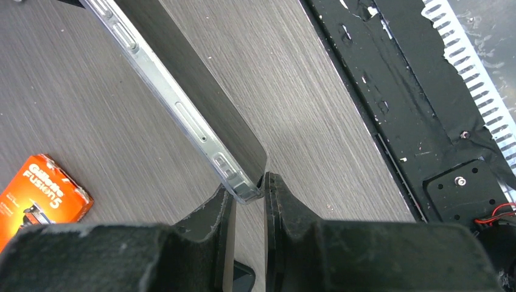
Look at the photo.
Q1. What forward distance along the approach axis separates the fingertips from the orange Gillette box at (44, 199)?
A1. around 0.092m

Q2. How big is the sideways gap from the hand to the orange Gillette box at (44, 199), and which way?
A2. 0.287m left

